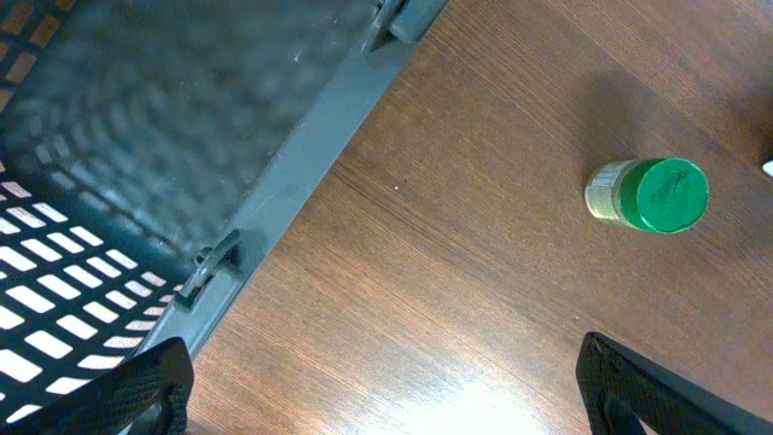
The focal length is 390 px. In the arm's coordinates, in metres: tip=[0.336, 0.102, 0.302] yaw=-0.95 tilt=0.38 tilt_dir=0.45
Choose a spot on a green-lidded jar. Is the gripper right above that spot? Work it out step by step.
Green-lidded jar: at (645, 193)
Spot straight below the gripper: (366, 227)
Gap right in the picture ≈ 0.240 m
Gap up in the picture ≈ 0.038 m
Picture right, in the arm's axes = (cos(yaw), sin(yaw)) = (cos(-0.95), sin(-0.95)) = (0.582, -0.813)
Picture up, in the arm's axes = (-sin(yaw), cos(yaw)) = (0.813, 0.582)
Move = gap right × picture right + gap up × picture up = 0.240 × (0.582, -0.813) + 0.038 × (0.813, 0.582) = (0.171, -0.173) m
Target = tip + move = (0.336, 0.102) + (0.171, -0.173) = (0.507, -0.071) m
Length of the move = √(0.171² + (-0.173)²) = 0.243 m
Lined up (within 0.02 m)? 0.243 ≥ 0.02, so no
